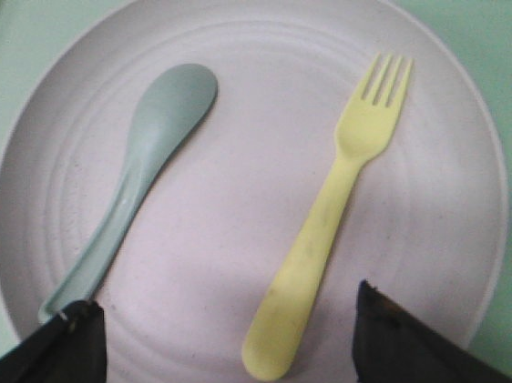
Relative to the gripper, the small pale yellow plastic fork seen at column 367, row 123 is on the right.
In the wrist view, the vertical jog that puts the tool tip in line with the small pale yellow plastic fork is 33 millimetres up.
